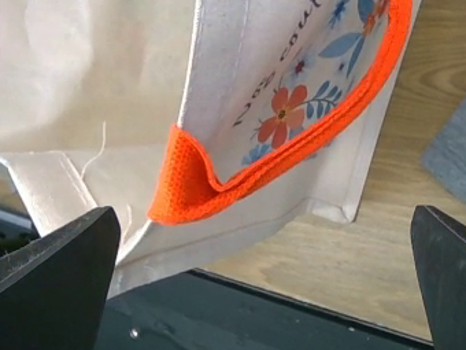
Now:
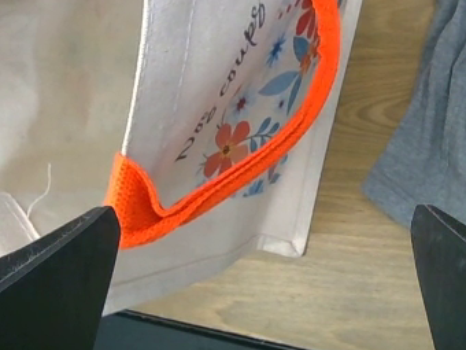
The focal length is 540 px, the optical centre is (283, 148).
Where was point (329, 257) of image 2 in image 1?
[380, 226]
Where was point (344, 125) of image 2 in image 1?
[406, 90]
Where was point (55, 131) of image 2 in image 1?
[108, 83]
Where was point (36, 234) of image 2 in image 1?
[87, 193]
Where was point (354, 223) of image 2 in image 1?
[409, 193]
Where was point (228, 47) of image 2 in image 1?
[290, 9]
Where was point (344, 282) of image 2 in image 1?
[394, 252]
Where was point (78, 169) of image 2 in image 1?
[130, 123]
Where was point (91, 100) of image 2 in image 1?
[145, 52]
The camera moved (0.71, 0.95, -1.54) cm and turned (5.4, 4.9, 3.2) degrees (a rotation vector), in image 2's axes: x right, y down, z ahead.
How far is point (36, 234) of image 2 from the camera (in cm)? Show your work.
Same point in image 1: (87, 193)
Lens distortion: small
Corrected for the turn = (87, 193) rotated by (-5.4, -4.9, -3.2) degrees = (34, 260)
Parallax in y = 260 − 234 = 26 px
Pixels from centre = 260 − 148 = 112 px
Depth = (focal length × move down − pixels from centre × move ahead) ÷ parallax = (540 × 0.95 − 112 × (-1.54)) ÷ 26 = (513 − (-172.48)) ÷ 26 = 685.48 ÷ 26 = 26.4 cm
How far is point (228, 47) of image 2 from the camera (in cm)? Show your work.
Same point in image 1: (290, 9)
Lens distortion: small
Corrected for the turn = (290, 9) rotated by (-5.4, -4.9, -3.2) degrees = (238, 63)
Parallax in y = 63 − 47 = 16 px
Pixels from centre = 63 − 148 = -85 px
Depth = (focal length × move down − pixels from centre × move ahead) ÷ parallax = (540 × 0.95 − (-85) × (-1.54)) ÷ 16 = (513 − 130.9) ÷ 16 = 382.1 ÷ 16 = 23.9 cm
